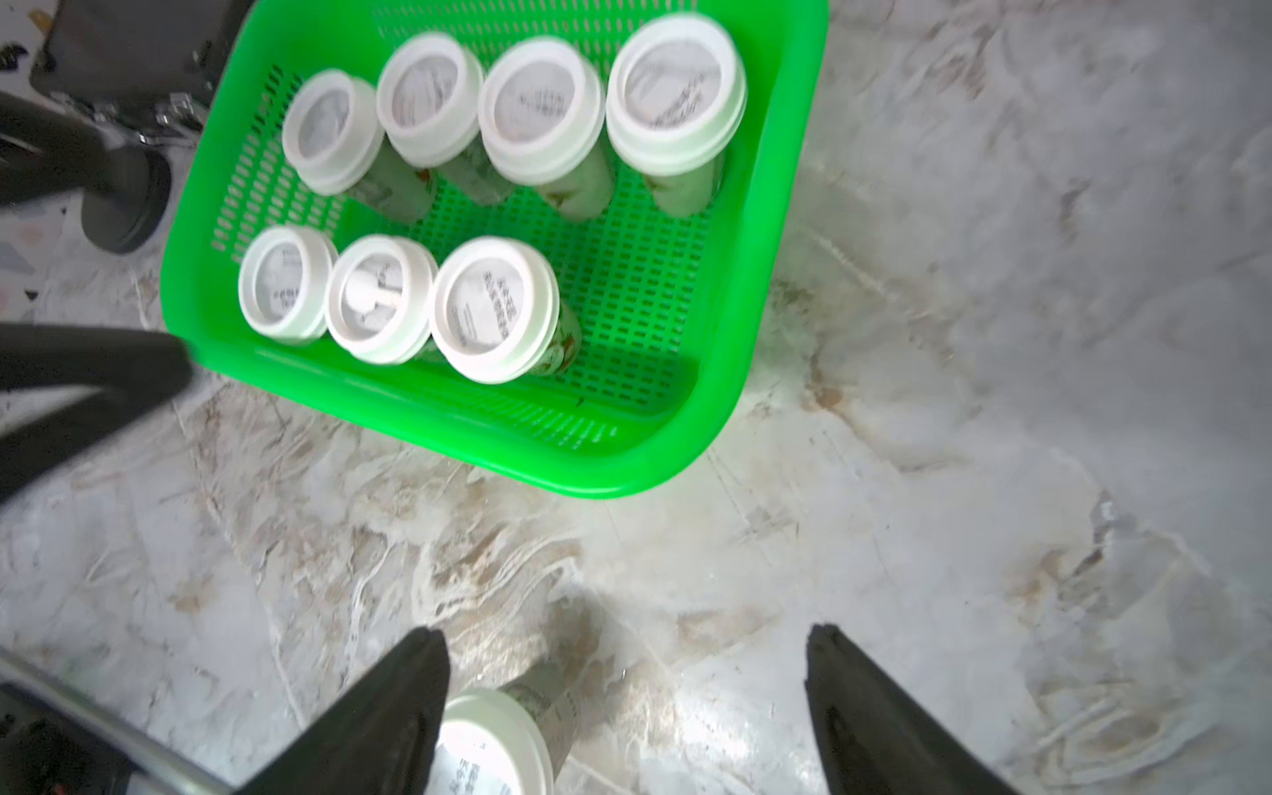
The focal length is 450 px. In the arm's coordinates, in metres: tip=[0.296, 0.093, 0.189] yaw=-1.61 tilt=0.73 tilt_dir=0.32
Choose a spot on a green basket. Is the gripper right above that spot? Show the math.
Green basket: pixel (664, 283)
Where the gripper would land: (719, 552)
Offset right in the image ≈ -0.028 m
Offset up in the image ≈ 0.155 m
Image right, in the arm's axes = (cos(yaw), sin(yaw)) = (cos(-1.61), sin(-1.61)) = (-0.039, -0.999)
Image up, in the arm's axes = (-sin(yaw), cos(yaw)) = (0.999, -0.039)
Move = offset right × image right + offset up × image up = -0.028 × (-0.039, -0.999) + 0.155 × (0.999, -0.039) = (0.156, 0.022) m
New position = tip + move = (0.296, 0.093) + (0.156, 0.022) = (0.452, 0.115) m
Distance to move = √(0.156² + 0.022²) = 0.158 m
Lined up (within 0.02 m)? 0.158 ≥ 0.02, so no
